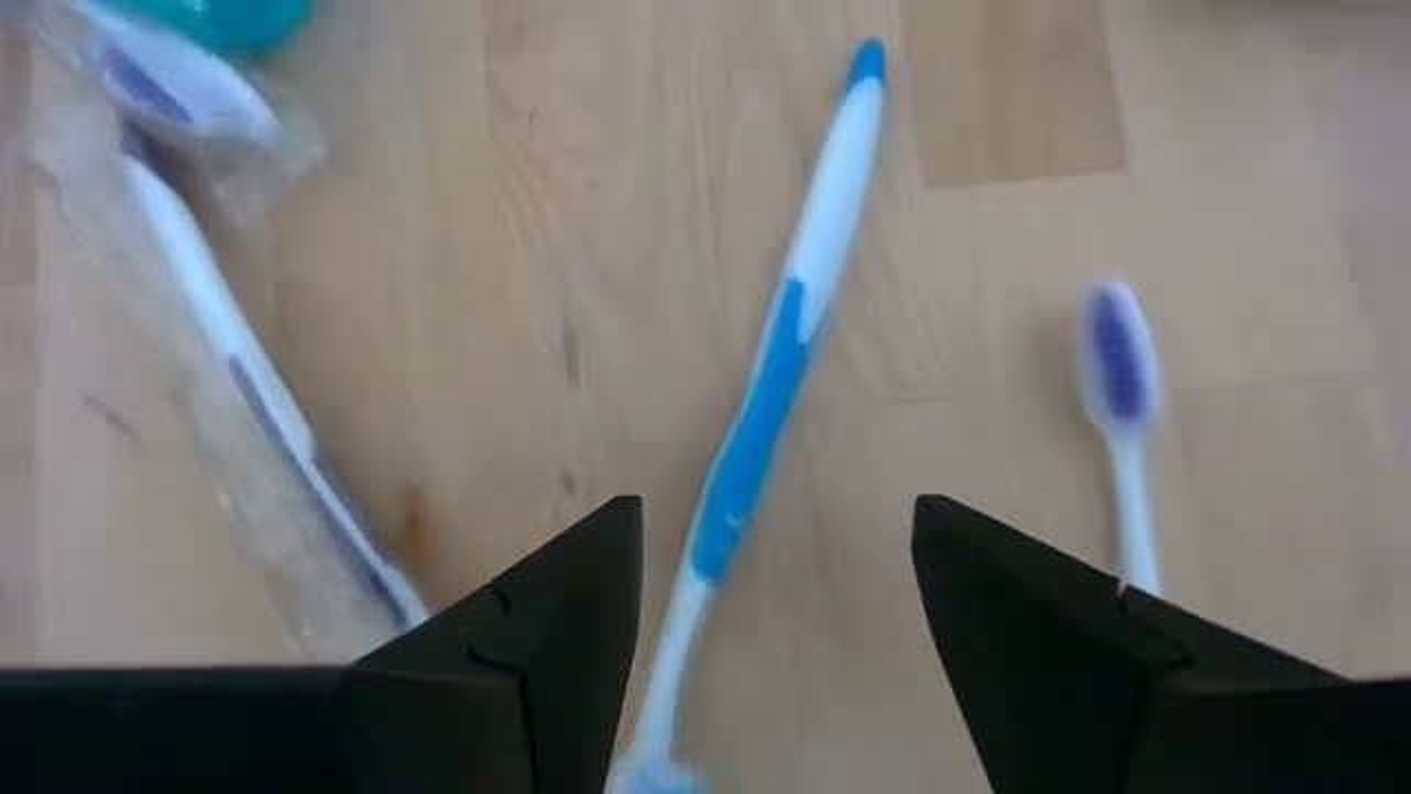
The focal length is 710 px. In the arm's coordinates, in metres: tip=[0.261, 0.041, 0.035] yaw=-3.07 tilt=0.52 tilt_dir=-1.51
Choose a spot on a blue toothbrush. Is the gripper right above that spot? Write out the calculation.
Blue toothbrush: at (830, 201)
Spot straight below the gripper: (760, 519)
Gap right in the picture ≈ 0.015 m
Gap up in the picture ≈ 0.065 m
Picture right, in the arm's axes = (cos(yaw), sin(yaw)) = (cos(-3.07), sin(-3.07)) = (-0.997, -0.072)
Picture up, in the arm's axes = (-sin(yaw), cos(yaw)) = (0.072, -0.997)
Move = gap right * picture right + gap up * picture up = 0.015 * (-0.997, -0.072) + 0.065 * (0.072, -0.997) = (-0.010, -0.066) m
Goal = tip + move = (0.261, 0.041) + (-0.010, -0.066) = (0.251, -0.025) m
Distance to move = sqrt((-0.010)^2 + (-0.066)^2) = 0.067 m
Lined up (within 0.02 m)? 0.067 >= 0.02, so no
